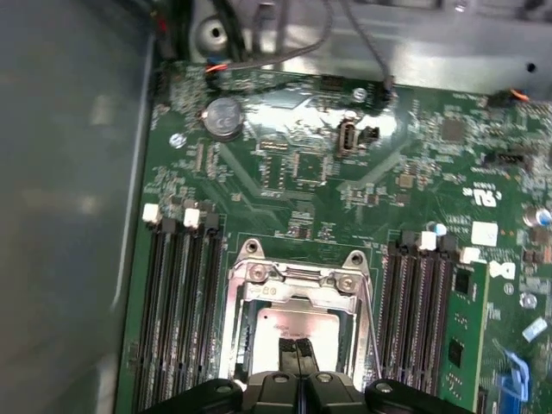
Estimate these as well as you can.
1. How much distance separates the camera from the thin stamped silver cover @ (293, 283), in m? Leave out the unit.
0.17
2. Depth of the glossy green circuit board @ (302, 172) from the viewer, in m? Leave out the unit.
0.18
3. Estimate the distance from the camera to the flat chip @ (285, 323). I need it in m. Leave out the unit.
0.17
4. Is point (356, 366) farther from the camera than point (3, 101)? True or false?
true
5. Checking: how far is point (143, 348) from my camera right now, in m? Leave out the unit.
0.18
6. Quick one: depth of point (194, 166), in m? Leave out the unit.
0.18
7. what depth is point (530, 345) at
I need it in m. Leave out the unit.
0.18
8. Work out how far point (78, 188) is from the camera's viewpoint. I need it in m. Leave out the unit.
0.13
